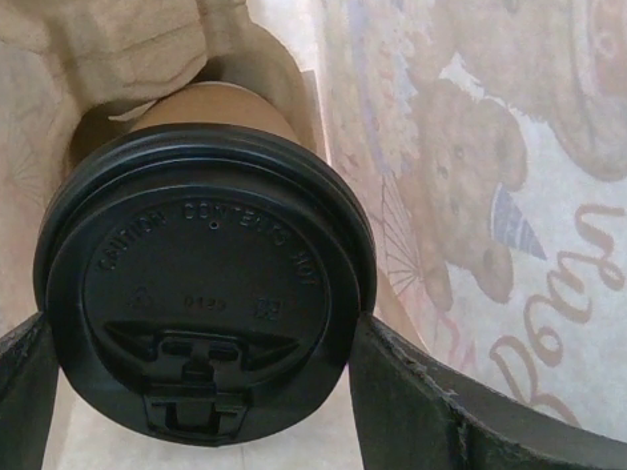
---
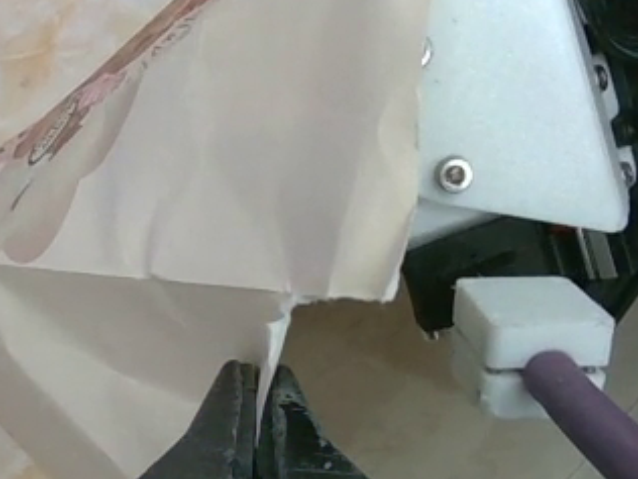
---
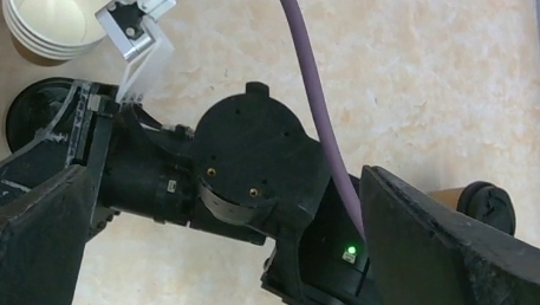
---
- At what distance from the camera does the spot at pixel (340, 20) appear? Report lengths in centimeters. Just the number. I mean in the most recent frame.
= 67.4
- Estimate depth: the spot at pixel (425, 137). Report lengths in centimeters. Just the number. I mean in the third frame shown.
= 73.8
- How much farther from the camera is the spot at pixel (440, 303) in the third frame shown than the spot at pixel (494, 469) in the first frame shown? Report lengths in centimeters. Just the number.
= 2.2
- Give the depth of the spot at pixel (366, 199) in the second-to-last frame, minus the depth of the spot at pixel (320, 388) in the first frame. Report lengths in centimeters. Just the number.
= -2.8
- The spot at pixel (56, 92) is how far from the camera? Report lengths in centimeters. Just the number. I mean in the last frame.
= 45.2
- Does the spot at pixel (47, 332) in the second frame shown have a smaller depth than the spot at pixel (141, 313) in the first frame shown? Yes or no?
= No
